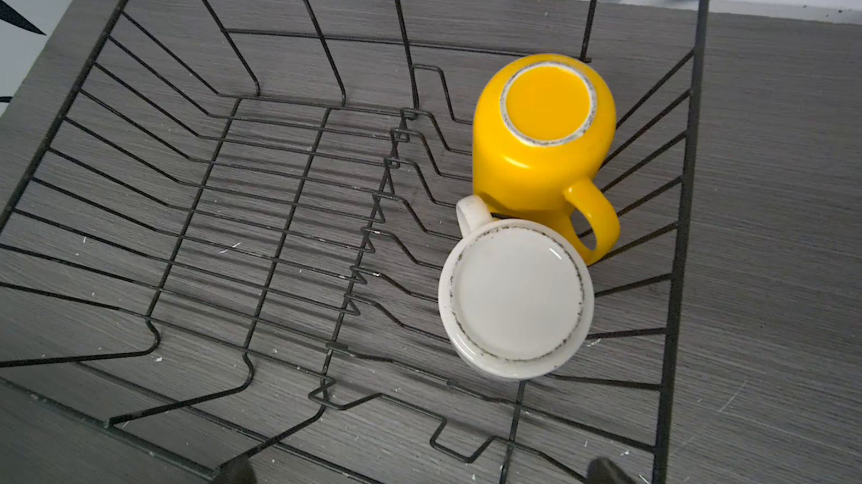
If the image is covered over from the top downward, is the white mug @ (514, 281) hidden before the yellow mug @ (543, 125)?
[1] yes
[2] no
[2]
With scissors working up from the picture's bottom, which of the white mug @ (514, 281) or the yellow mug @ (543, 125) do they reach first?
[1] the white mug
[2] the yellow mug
[1]
